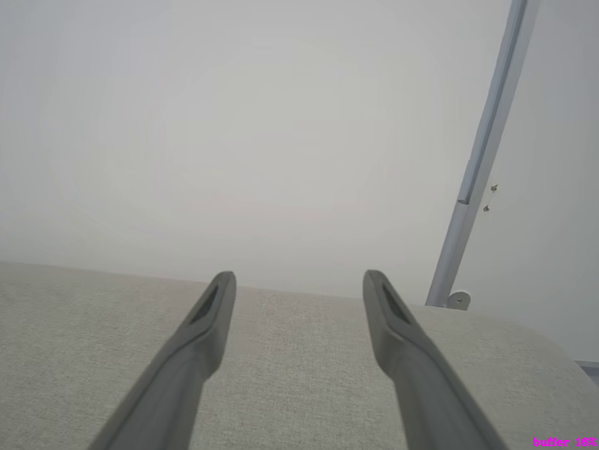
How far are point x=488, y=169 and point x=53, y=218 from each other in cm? 79.7
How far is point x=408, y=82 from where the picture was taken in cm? 45.7
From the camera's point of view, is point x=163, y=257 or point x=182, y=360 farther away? point x=163, y=257
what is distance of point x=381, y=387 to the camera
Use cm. 29.4
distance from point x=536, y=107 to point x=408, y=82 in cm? 24.0
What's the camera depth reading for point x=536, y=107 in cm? 51.7
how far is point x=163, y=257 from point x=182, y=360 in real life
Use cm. 56.2
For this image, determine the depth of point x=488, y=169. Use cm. 55.9
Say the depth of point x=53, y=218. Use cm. 56.7
